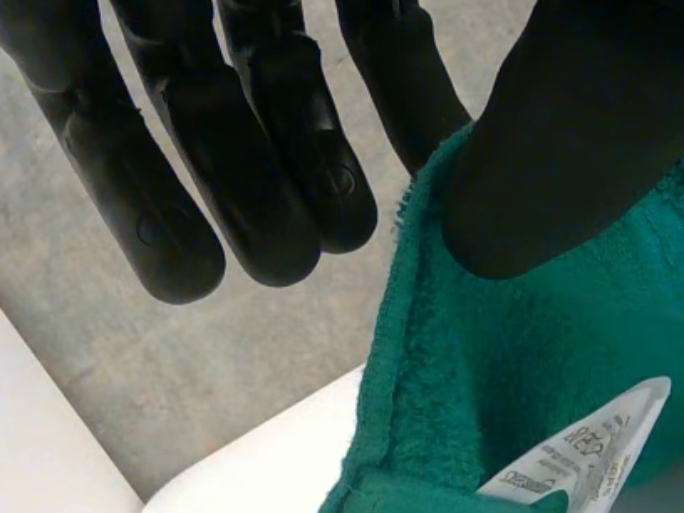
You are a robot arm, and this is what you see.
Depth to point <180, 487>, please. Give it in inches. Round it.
24 inches
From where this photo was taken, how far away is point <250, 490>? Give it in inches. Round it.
21 inches
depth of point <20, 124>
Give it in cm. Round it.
61 centimetres
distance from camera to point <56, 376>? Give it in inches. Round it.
25 inches
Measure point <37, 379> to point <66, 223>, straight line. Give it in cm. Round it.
15 centimetres
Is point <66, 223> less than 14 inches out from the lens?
no
